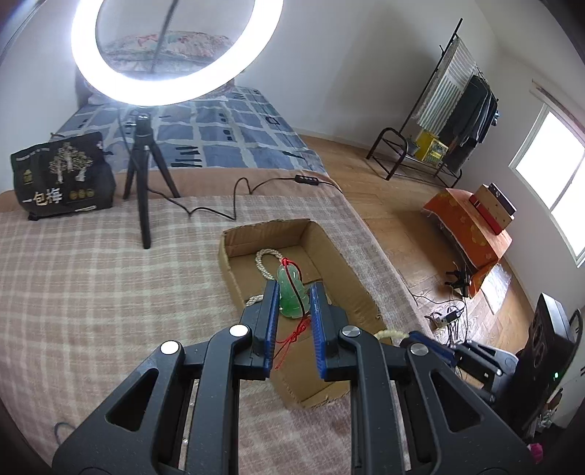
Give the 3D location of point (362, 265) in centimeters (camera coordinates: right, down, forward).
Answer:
(14.0, 7.1, 43.9)

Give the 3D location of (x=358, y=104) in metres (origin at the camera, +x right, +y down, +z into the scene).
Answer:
(0.565, -1.082, 1.669)

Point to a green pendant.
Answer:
(291, 292)

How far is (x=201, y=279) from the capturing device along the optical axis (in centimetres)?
30.9

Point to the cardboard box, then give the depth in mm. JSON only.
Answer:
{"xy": [331, 252], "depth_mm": 367}

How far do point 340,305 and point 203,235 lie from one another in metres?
0.257

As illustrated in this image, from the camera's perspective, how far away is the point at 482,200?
1.326 metres

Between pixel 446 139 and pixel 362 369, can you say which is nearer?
pixel 362 369

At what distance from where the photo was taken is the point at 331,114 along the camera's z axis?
167.8 centimetres

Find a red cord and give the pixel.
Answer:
(293, 338)

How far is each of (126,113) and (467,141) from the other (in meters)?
2.671

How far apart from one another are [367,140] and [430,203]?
93.7cm

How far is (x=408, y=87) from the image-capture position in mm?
1623

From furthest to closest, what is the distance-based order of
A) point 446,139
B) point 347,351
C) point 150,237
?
point 446,139
point 150,237
point 347,351

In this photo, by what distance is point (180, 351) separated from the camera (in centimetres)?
6.4

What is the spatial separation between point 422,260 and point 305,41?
159.0 centimetres

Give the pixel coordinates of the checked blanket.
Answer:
(91,278)

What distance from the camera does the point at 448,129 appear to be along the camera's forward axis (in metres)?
1.793

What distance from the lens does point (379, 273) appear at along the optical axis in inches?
17.24

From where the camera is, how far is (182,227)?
0.357 meters

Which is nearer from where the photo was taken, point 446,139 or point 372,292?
point 372,292
